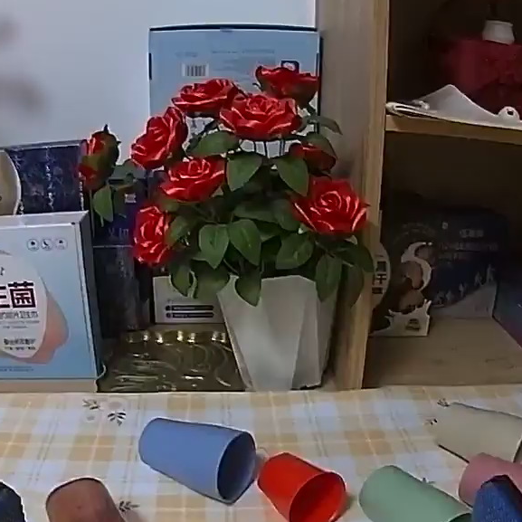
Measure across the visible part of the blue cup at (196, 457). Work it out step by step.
True span ≈ 6.4 cm
Opposite edges: (187, 486), (208, 423)
Span in the image = √((208 - 187)² + (486 - 423)²) = 66 px
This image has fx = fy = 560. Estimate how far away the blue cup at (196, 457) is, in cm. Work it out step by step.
Distance from the camera = focal length · true span / span in the image = 560 · 6.4 / 66 = 54.3 cm
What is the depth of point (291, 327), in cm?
69.1
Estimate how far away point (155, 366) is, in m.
0.833
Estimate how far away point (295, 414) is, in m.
0.672
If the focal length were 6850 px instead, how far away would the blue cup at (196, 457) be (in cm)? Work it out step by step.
Distance from the camera = focal length · true span / span in the image = 6850 · 6.4 / 66 = 664.2 cm
